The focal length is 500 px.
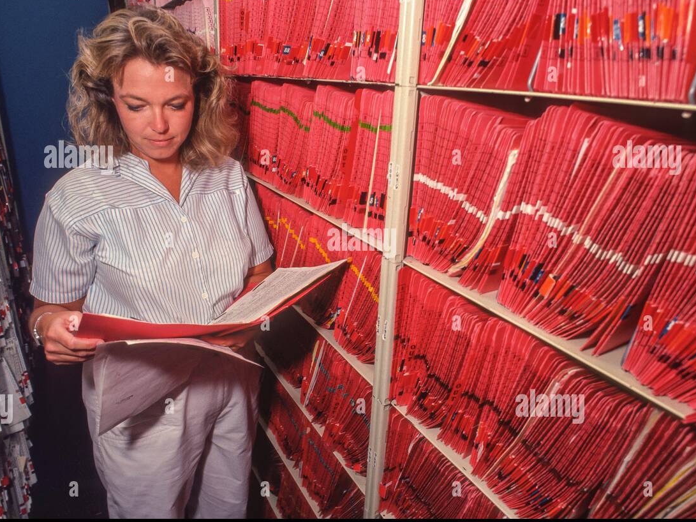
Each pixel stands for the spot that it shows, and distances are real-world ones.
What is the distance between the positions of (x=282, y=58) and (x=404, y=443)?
4.22ft

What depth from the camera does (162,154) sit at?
1.43 meters

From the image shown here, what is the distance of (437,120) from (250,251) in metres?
0.77

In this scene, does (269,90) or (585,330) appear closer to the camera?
(585,330)

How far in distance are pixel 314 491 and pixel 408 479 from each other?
59 centimetres

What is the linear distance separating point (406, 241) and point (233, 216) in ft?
1.99

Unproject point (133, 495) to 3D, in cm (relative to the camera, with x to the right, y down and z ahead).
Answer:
(-64, 70, 149)

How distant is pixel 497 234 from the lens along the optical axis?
1.01m

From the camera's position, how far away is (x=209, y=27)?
7.68 ft

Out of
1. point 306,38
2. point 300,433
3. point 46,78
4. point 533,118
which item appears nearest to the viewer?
point 533,118

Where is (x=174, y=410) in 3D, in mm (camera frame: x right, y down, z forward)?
(-508, 437, 1473)

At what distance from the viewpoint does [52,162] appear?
3.73 meters

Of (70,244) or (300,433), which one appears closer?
(70,244)

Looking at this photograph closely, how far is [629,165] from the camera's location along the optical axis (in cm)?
76

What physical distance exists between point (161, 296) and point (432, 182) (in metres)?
0.80

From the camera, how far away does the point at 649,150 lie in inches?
29.5

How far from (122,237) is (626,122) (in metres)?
1.22

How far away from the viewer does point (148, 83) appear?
133 centimetres

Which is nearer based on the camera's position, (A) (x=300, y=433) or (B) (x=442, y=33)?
(B) (x=442, y=33)

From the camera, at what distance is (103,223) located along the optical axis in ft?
4.40

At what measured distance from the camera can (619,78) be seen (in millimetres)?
752

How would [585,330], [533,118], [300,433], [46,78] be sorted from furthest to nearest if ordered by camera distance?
[46,78], [300,433], [533,118], [585,330]

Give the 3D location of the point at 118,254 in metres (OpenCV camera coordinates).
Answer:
(-0.61, -0.02, 1.36)
